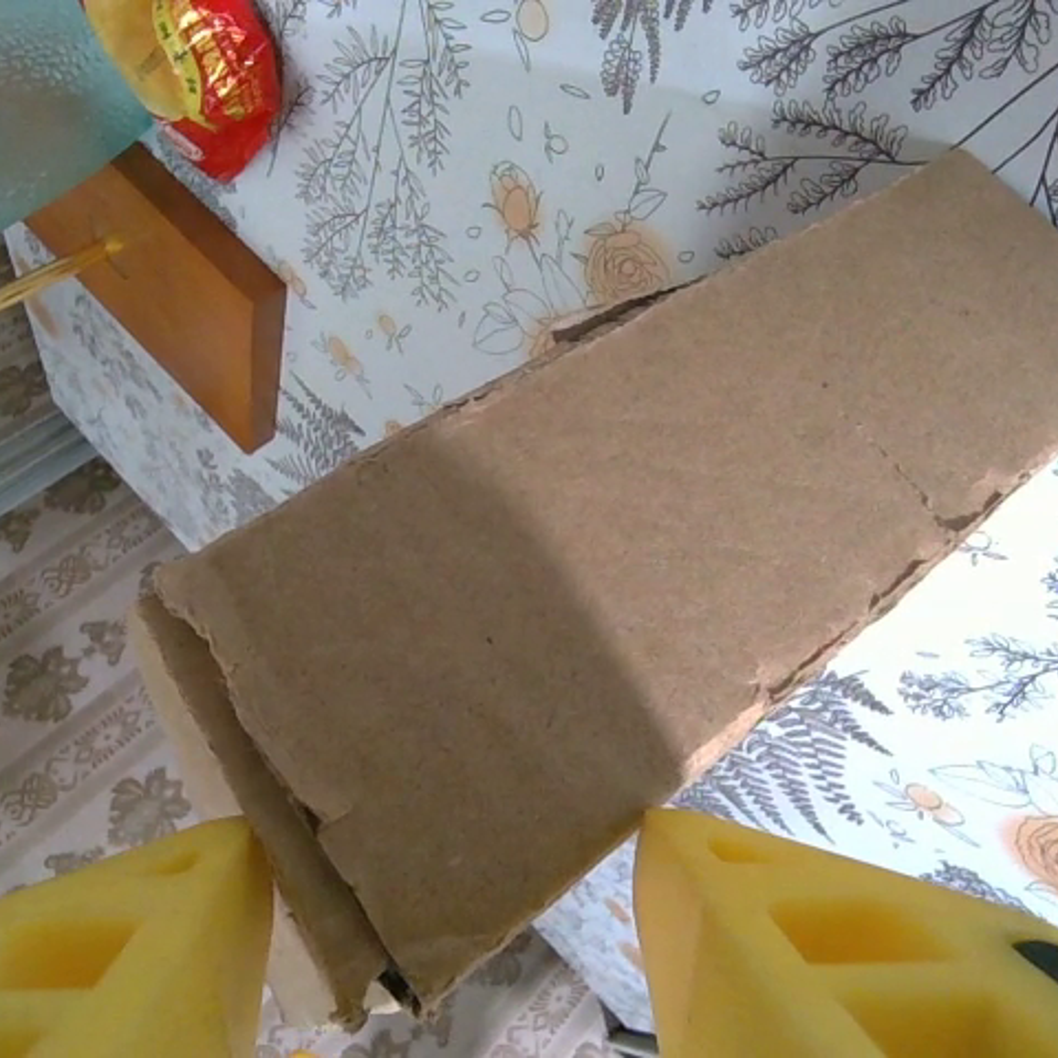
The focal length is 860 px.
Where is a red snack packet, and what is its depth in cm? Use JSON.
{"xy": [221, 49], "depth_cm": 26.0}
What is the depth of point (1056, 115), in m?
0.140
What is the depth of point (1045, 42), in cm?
13.6
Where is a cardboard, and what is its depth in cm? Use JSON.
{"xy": [486, 644], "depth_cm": 9.3}
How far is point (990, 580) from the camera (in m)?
0.201
